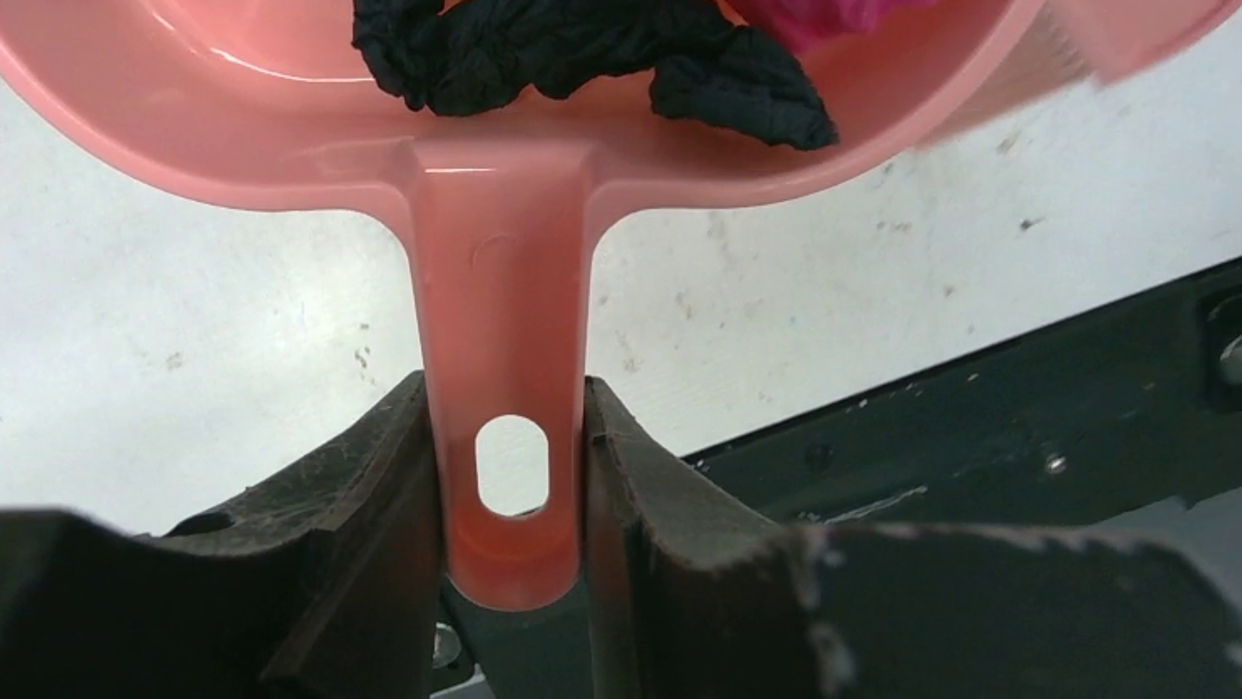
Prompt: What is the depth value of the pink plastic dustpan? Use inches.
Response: 4.5 in

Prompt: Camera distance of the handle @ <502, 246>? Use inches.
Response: 4.0 in

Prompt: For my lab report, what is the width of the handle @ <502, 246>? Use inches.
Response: 0.9 in

